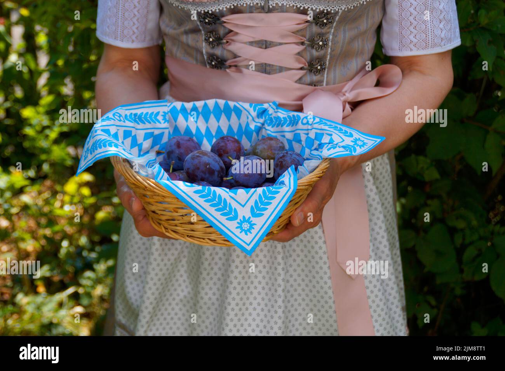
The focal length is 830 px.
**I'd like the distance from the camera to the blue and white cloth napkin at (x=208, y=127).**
105.0 cm.

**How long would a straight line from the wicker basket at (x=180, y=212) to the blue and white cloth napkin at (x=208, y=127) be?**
They're about 17.5 cm apart.

